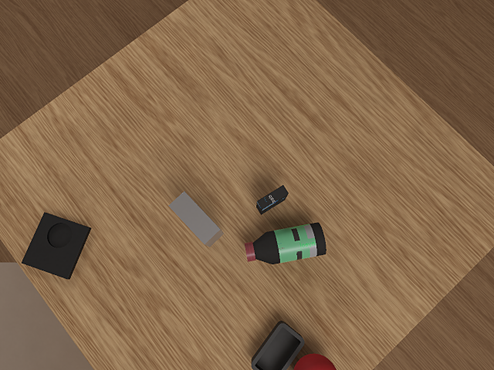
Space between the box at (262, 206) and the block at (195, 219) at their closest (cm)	7.0
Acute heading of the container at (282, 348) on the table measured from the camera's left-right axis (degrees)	52
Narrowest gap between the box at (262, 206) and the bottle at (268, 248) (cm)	3.2
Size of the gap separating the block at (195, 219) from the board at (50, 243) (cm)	14.7
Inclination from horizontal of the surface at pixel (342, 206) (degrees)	0
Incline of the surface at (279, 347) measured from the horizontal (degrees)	0
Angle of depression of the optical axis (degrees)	77
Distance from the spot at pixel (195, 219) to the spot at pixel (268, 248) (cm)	12.0
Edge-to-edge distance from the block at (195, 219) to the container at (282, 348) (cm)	16.2
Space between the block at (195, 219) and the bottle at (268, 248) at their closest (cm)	3.9
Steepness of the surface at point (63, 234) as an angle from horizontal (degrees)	0
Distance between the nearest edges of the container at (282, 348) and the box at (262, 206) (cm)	17.3
